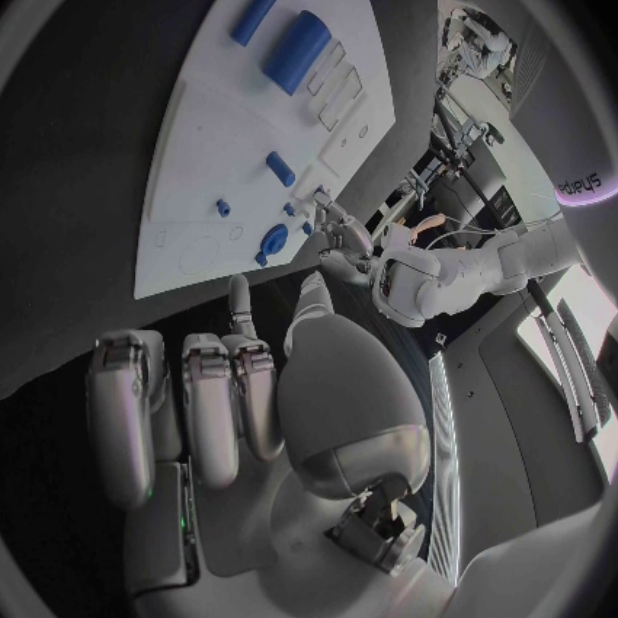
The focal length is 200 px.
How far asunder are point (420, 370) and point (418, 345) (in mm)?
430

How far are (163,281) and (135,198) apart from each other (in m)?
0.113

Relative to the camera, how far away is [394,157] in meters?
0.493

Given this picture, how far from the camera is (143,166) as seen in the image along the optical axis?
4.42 inches

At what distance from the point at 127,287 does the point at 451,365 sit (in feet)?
10.956

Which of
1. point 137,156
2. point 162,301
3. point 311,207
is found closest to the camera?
point 137,156

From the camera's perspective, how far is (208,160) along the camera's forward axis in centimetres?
14.4

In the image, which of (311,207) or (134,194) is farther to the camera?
(311,207)

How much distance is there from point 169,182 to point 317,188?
0.259 meters

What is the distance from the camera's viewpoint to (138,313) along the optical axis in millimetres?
218

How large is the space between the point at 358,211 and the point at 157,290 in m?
0.607

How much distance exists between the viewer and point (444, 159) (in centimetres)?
69.5

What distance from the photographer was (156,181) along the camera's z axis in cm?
11.9

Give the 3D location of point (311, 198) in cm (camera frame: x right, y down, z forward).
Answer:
(0.8, -16.4, 34.2)

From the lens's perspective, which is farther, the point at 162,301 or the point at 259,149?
the point at 162,301

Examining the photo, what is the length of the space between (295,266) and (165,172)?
1.607ft

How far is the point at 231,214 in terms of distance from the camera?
0.728ft

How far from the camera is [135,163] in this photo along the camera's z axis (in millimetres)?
105

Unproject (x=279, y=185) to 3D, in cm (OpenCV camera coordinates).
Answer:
(-3.8, -13.9, 25.2)

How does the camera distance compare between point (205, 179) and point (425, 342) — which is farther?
point (425, 342)

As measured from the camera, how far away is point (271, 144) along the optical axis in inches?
7.30

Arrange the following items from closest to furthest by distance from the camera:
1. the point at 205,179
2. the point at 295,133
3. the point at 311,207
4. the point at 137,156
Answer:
1. the point at 137,156
2. the point at 205,179
3. the point at 295,133
4. the point at 311,207

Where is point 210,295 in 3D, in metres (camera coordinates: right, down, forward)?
(-0.191, -0.021, 0.348)
